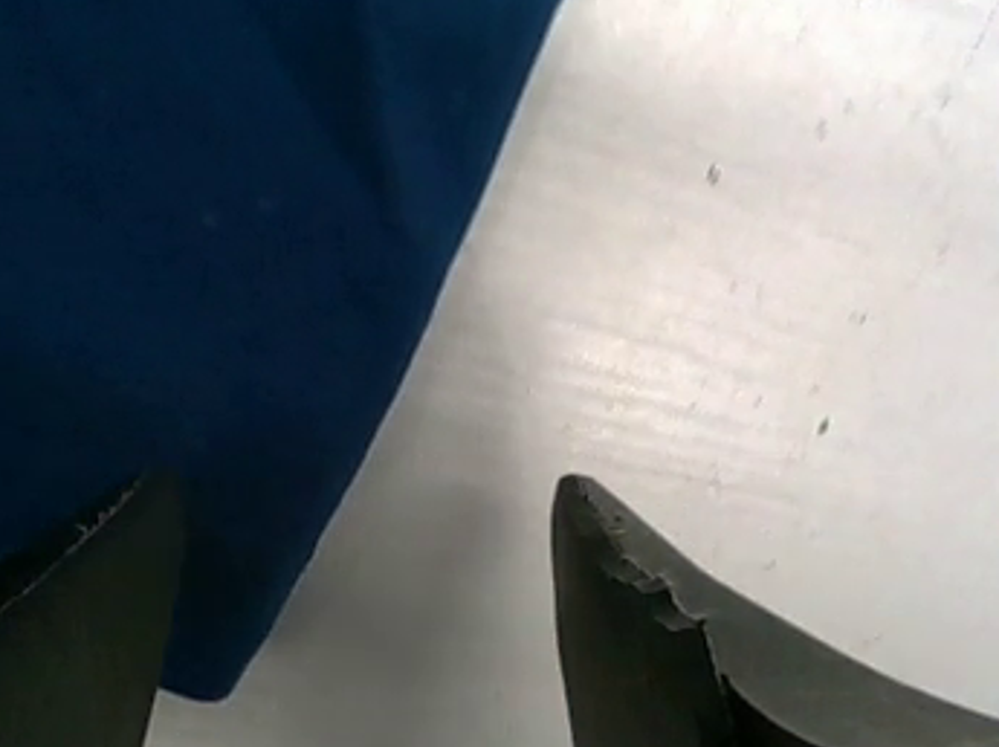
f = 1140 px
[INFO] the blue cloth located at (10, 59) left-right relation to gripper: Left
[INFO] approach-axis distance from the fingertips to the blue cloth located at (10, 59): 4.2 centimeters
